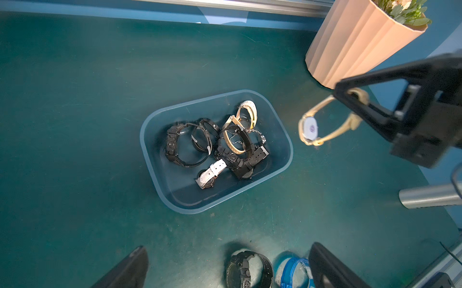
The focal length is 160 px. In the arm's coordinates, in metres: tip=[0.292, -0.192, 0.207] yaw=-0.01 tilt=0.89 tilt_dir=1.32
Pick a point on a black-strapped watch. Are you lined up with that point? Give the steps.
Black-strapped watch: pixel (238, 272)
Spot straight below the gripper: (195, 230)
Error right in the picture ≈ 0.060 m
Error up in the picture ≈ -0.051 m
Picture right, in the arm's axes = (cos(yaw), sin(yaw)) = (cos(-0.01), sin(-0.01)) = (1.000, -0.010)
Picture up, in the arm's axes = (-sin(yaw), cos(yaw)) = (0.010, 1.000)
Move = error right × picture right + error up × picture up = 0.060 × (1.000, -0.010) + (-0.051) × (0.010, 1.000) = (0.059, -0.052) m
Goal = tip + move = (0.292, -0.192) + (0.059, -0.052) = (0.351, -0.244) m
Distance to move = √(0.059² + (-0.052)²) = 0.079 m
Lined up (within 0.02 m)? 0.079 ≥ 0.02, so no
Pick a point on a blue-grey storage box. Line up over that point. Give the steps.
Blue-grey storage box: pixel (180, 193)
Spot straight below the gripper: (195, 230)
Error right in the picture ≈ -0.031 m
Error up in the picture ≈ 0.055 m
Picture right, in the arm's axes = (cos(yaw), sin(yaw)) = (cos(-0.01), sin(-0.01)) = (1.000, -0.010)
Picture up, in the arm's axes = (-sin(yaw), cos(yaw)) = (0.010, 1.000)
Move = error right × picture right + error up × picture up = -0.031 × (1.000, -0.010) + 0.055 × (0.010, 1.000) = (-0.030, 0.055) m
Goal = tip + move = (0.292, -0.192) + (-0.030, 0.055) = (0.262, -0.137) m
Distance to move = √((-0.030)² + 0.055²) = 0.063 m
Lined up to begin with (within 0.02 m)? 0.063 ≥ 0.02, so no
